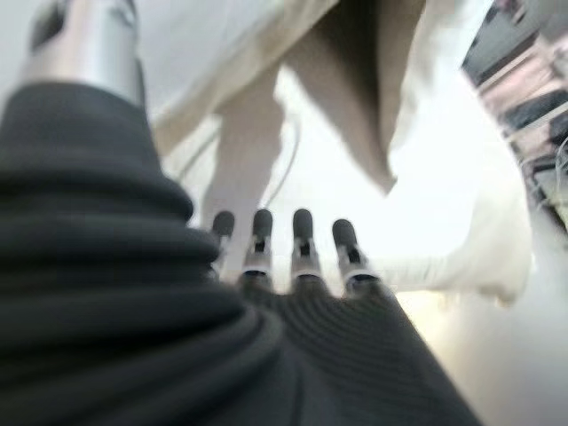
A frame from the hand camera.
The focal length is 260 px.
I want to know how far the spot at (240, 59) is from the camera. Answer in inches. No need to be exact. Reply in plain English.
The spot at (240, 59) appears at a camera distance of 9 inches.
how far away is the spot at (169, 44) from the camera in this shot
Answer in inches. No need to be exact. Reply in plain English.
From where the picture was taken, the spot at (169, 44) is about 8 inches away.
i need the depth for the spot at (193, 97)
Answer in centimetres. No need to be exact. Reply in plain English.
The depth of the spot at (193, 97) is 20 centimetres.
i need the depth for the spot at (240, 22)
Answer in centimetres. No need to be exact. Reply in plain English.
The range from the camera to the spot at (240, 22) is 23 centimetres.
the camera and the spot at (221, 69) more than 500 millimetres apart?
No
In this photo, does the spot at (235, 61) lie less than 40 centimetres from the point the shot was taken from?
Yes
